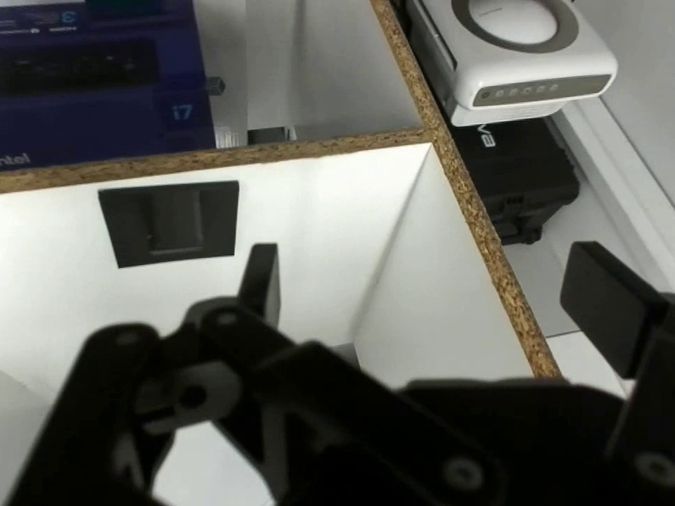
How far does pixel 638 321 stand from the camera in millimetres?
124

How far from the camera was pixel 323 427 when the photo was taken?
0.08 metres

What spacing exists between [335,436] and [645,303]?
0.09 m

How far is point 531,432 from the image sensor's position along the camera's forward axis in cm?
8.4

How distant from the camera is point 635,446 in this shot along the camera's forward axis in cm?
7.3

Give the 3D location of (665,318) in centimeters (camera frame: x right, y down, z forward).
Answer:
(7.1, 1.4, 11.3)

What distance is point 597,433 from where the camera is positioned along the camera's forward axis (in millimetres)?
84

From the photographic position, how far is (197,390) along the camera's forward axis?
103 millimetres

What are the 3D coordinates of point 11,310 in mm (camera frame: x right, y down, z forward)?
(-206, 37, 325)

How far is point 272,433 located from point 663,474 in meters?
0.06

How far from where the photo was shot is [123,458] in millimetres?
81

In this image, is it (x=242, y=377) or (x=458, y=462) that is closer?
(x=458, y=462)

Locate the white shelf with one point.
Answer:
(470,211)

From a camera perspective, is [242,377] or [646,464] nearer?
[646,464]

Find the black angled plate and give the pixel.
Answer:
(172, 224)

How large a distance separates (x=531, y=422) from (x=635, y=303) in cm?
5.8

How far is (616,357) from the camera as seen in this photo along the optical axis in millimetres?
135
